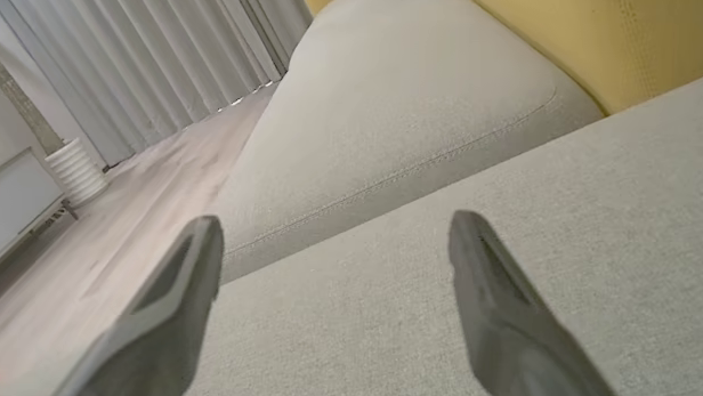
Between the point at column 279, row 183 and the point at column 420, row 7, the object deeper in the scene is the point at column 420, row 7.
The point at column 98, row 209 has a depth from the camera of 308.4 cm.
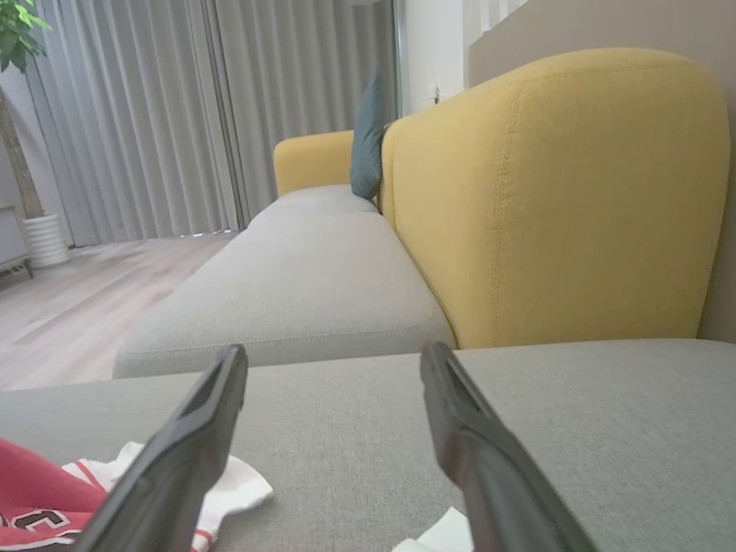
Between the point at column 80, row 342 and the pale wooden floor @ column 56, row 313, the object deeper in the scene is the pale wooden floor @ column 56, row 313.
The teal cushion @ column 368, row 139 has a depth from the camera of 184.9 cm.
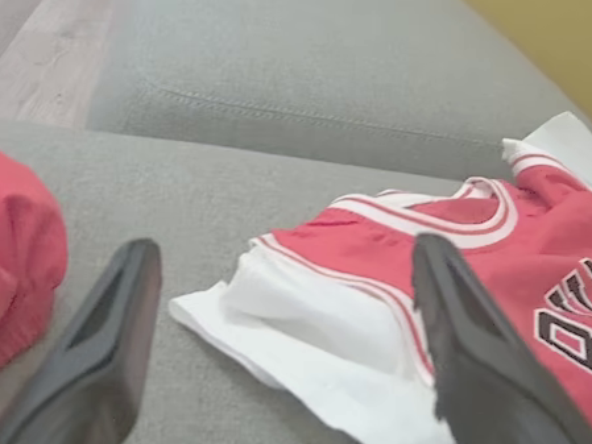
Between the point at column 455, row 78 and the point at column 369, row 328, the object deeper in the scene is the point at column 455, row 78.
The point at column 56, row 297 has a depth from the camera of 27.2 cm.
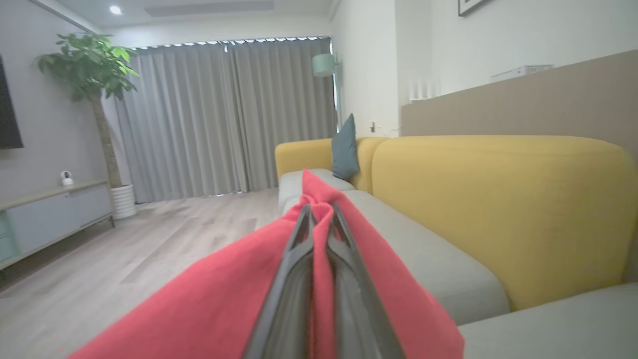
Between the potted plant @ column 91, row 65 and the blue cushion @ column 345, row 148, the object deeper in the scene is the potted plant.
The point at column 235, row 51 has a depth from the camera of 328.1 cm.
